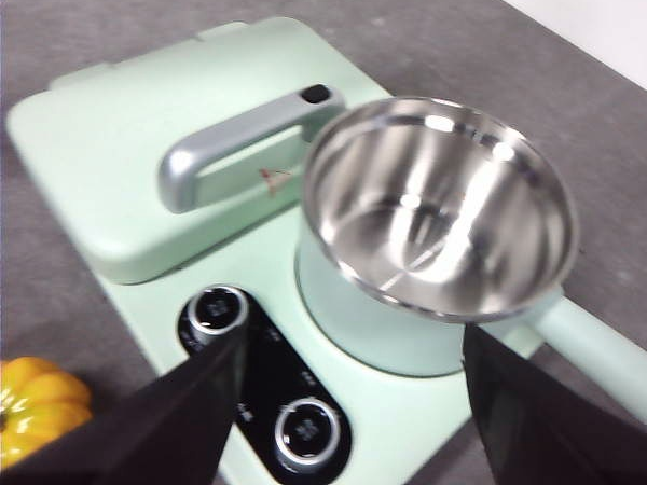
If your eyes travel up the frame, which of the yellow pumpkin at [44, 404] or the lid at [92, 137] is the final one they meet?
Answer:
the lid
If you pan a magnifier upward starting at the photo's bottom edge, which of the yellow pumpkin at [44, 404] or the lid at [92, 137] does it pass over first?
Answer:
the yellow pumpkin
